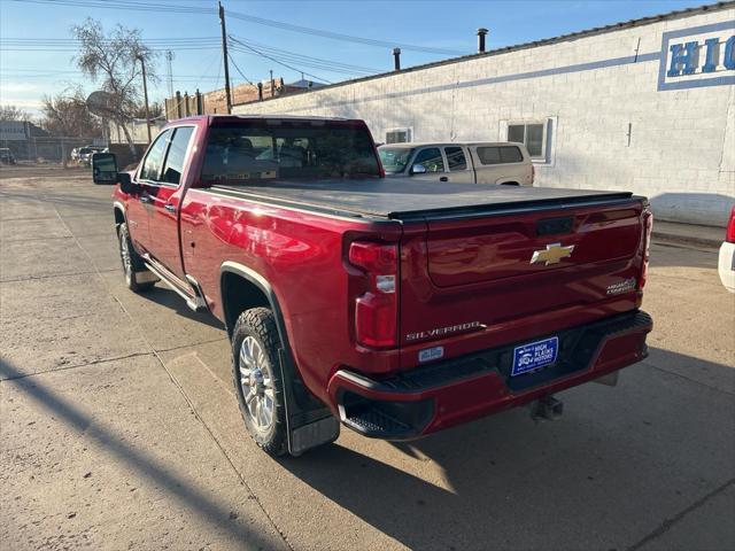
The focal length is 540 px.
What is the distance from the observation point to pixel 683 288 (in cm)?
692

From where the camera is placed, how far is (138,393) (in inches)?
161

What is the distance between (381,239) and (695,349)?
4014mm

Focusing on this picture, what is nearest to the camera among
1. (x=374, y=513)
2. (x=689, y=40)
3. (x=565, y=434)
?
(x=374, y=513)

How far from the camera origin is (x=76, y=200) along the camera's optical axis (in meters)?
18.6

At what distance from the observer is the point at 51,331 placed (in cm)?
545

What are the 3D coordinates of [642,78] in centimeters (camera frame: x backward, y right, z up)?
(-1220, 617, 442)

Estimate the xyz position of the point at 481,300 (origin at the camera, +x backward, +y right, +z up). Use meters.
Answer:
(-2.50, 0.53, -0.11)

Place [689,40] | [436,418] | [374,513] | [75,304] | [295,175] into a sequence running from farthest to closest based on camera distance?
1. [689,40]
2. [75,304]
3. [295,175]
4. [374,513]
5. [436,418]

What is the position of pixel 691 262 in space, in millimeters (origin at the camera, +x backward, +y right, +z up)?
(-8562, 5110, 208)

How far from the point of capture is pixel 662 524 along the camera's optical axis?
2.67m

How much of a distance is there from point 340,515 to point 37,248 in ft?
30.7

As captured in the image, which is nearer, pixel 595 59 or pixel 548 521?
pixel 548 521

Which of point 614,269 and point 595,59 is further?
point 595,59

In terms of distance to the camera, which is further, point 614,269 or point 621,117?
point 621,117

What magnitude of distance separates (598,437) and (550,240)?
62.1 inches

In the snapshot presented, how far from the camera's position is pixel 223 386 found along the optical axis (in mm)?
4195

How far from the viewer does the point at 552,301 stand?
2775mm

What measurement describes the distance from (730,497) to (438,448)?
5.15 ft

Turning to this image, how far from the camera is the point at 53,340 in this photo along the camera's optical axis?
17.0 feet

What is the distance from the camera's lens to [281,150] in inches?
185

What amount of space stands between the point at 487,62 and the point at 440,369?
49.8 feet

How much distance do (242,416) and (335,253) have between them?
167 cm
